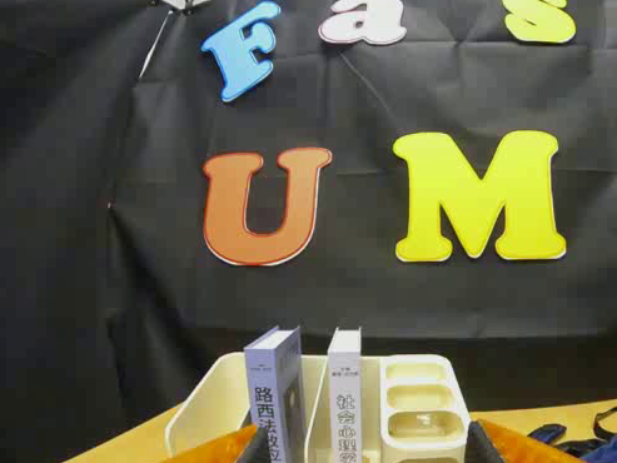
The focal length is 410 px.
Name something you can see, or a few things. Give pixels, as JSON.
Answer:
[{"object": "cream bookshelf", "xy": [427, 434]}]

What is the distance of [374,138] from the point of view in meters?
0.799

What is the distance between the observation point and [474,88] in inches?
29.34

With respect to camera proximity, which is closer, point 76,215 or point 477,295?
point 477,295

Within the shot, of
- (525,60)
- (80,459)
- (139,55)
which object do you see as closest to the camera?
(80,459)

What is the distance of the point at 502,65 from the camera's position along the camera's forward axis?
731 millimetres

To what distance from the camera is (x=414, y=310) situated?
0.715 metres

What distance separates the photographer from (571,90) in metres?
0.677

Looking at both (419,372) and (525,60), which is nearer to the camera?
(419,372)

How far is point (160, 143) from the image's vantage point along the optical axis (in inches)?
36.56

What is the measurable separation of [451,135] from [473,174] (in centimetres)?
10.4

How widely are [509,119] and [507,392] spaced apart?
62.8cm

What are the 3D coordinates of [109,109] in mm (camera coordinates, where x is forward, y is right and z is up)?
(926, -545, 376)

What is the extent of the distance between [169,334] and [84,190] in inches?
17.52

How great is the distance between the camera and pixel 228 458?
11.3 centimetres

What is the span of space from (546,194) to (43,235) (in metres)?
1.072

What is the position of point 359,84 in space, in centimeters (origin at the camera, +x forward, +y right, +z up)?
(83.1, 10.3, 37.7)

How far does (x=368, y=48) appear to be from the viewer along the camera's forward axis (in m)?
0.834
